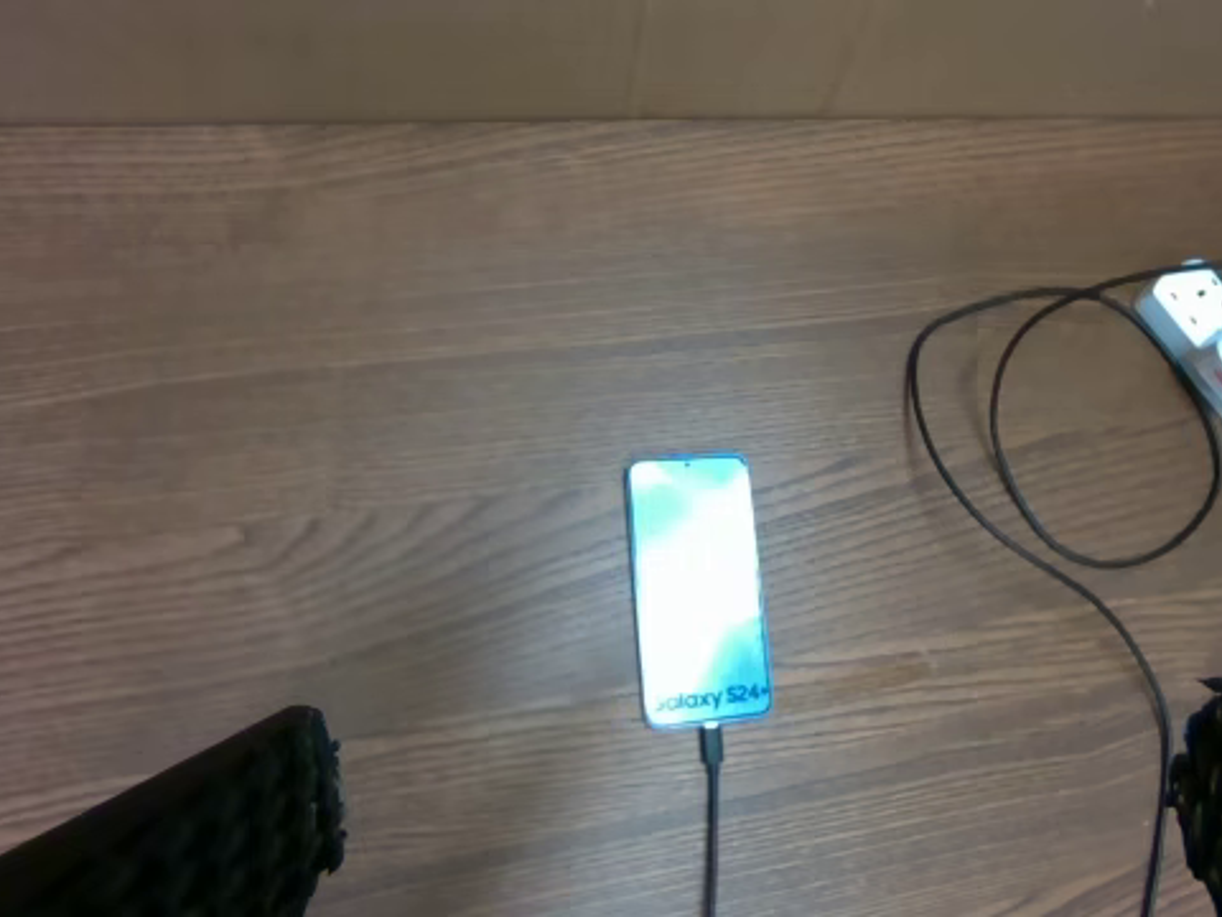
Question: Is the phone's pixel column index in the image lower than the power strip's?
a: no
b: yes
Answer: b

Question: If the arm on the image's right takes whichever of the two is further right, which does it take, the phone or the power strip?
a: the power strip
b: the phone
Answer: a

